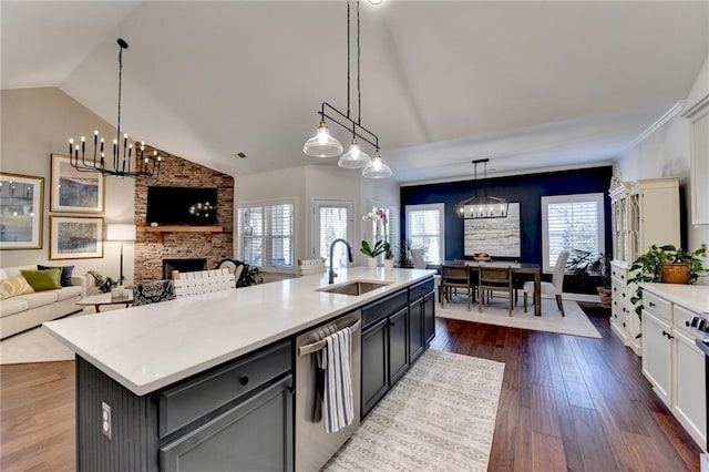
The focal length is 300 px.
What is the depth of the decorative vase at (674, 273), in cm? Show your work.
Edge pixels: (661, 273), (690, 273)
Physical size: about 26.4 cm
Size in pixels = 690 - 661 = 29 px
Distance = focal length * physical size / size in pixels = 300 * 26.4 / 29 = 273.1 cm
